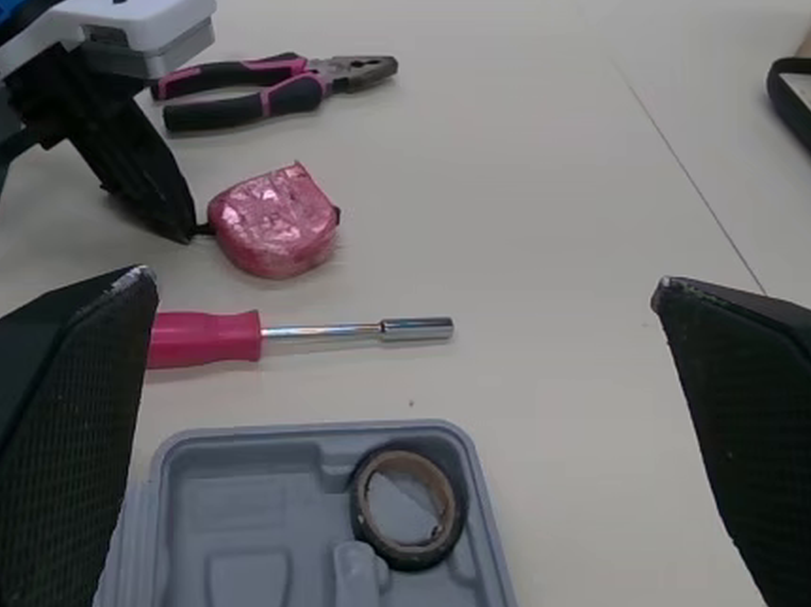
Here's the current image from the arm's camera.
Input: will need to grip the dark tape roll at pixel (395, 459), how wide is it
a. 0.5in
b. 0.9in
c. 1.7in
d. 0.2in
Output: c. 1.7in
Input: Taking depth into account, what's the distance between the pink-handled screwdriver at pixel (189, 340) and the pliers at pixel (293, 82)?
a. 68.4in
b. 32.9in
c. 15.9in
d. 7.6in
Output: d. 7.6in
